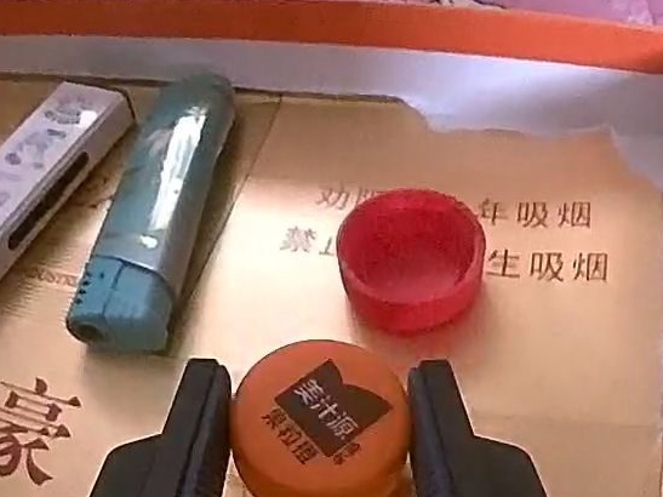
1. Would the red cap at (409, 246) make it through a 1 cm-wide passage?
no
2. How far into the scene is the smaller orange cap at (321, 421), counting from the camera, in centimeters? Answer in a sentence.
The smaller orange cap at (321, 421) lies at roughly 11.4 cm from the camera.
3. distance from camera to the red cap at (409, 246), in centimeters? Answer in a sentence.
The red cap at (409, 246) lies at roughly 15.6 cm from the camera.
